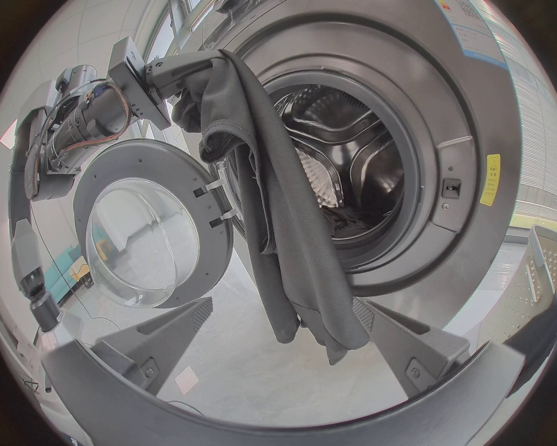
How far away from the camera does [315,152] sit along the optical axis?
44.6 centimetres

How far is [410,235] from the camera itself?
0.505 ft

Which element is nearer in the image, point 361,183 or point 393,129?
point 393,129

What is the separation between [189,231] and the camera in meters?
0.310

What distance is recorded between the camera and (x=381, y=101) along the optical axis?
104mm

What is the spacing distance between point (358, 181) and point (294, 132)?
0.867 ft

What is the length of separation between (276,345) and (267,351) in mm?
36

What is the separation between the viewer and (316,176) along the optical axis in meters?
0.486

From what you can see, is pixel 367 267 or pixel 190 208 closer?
pixel 367 267

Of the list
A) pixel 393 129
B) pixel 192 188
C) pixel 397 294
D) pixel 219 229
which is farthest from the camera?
pixel 219 229

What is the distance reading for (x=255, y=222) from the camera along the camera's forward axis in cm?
18.2

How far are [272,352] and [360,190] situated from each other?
0.588 metres

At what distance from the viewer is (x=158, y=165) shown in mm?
244

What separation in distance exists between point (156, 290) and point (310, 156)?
60.5cm

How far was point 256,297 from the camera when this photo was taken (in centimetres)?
62.0

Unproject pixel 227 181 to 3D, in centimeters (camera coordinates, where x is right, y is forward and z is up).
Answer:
(-11.4, 31.7, 8.9)

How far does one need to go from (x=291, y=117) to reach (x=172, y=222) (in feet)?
1.508

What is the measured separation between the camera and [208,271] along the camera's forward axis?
358mm

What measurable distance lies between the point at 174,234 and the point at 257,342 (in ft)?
1.467

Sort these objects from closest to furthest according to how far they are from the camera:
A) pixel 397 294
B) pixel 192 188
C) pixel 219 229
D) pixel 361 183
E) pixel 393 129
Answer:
1. pixel 393 129
2. pixel 397 294
3. pixel 192 188
4. pixel 219 229
5. pixel 361 183

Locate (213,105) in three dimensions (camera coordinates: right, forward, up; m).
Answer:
(-0.052, 0.095, 0.092)

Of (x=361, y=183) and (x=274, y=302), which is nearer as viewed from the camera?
(x=274, y=302)

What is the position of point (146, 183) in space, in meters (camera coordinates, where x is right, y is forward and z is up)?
(-0.275, 0.244, 0.080)
